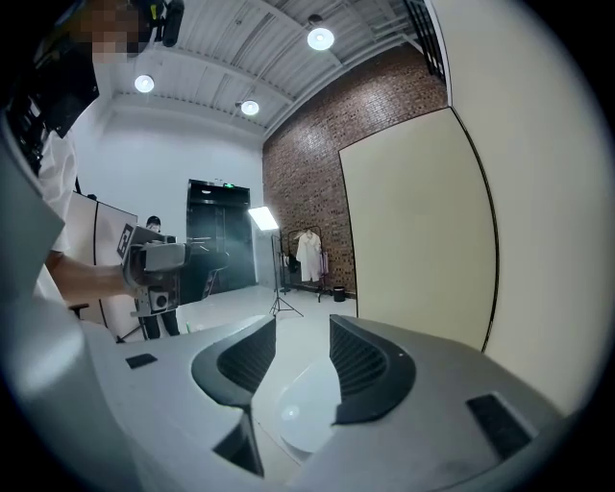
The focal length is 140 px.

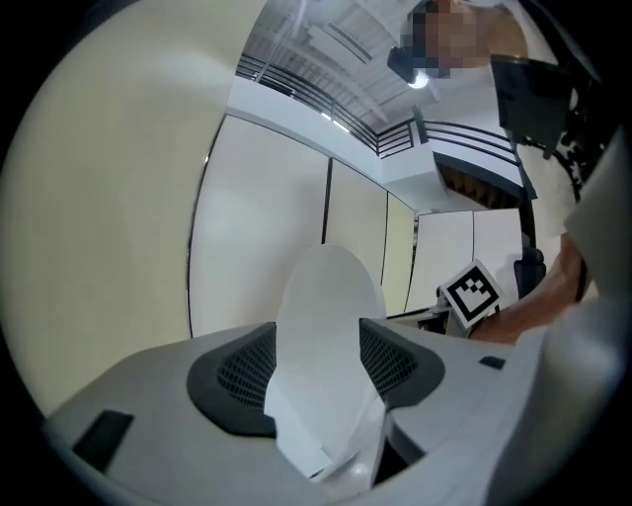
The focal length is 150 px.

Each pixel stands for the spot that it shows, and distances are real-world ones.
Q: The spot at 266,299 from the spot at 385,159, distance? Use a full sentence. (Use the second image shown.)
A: The distance of the spot at 266,299 from the spot at 385,159 is about 3.30 m.
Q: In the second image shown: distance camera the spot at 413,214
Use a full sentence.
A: The distance from the camera to the spot at 413,214 comes out to 2.08 m.
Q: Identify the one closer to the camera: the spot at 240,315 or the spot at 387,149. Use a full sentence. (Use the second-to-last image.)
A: Depth-wise, of the spot at 240,315 and the spot at 387,149, the nearer is the spot at 387,149.
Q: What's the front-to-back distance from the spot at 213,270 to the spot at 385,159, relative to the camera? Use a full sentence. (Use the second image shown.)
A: Depth-wise, the spot at 385,159 exceeds the spot at 213,270 by 1.92 m.
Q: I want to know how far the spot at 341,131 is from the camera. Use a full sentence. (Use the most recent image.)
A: The estimated depth of the spot at 341,131 from the camera is 2.06 m.
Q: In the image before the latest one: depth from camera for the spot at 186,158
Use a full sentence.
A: In camera coordinates, the spot at 186,158 has a depth of 3.09 m.
